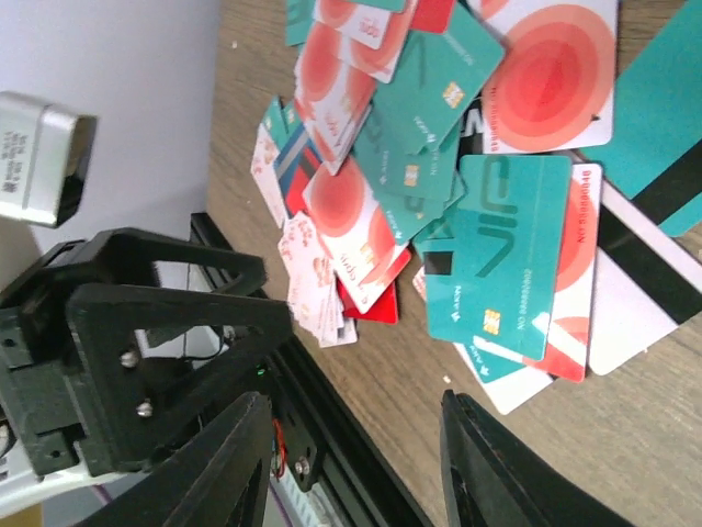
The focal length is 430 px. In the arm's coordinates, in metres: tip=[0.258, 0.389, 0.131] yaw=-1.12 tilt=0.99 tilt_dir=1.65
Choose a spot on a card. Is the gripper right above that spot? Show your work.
Card: at (550, 93)
Spot straight below the gripper: (607, 333)
Error right in the image ≈ -0.025 m
Error up in the image ≈ 0.091 m
Image right, in the arm's axes = (cos(yaw), sin(yaw)) = (cos(-1.12), sin(-1.12)) = (0.436, -0.900)
Image up, in the arm's axes = (-sin(yaw), cos(yaw)) = (0.900, 0.436)
Move = error right × image right + error up × image up = -0.025 × (0.436, -0.900) + 0.091 × (0.900, 0.436) = (0.071, 0.062) m
Goal = tip + move = (0.258, 0.389) + (0.071, 0.062) = (0.329, 0.451) m
Length of the move = √(0.071² + 0.062²) = 0.094 m
Lined up (within 0.02 m)? 0.094 ≥ 0.02, so no
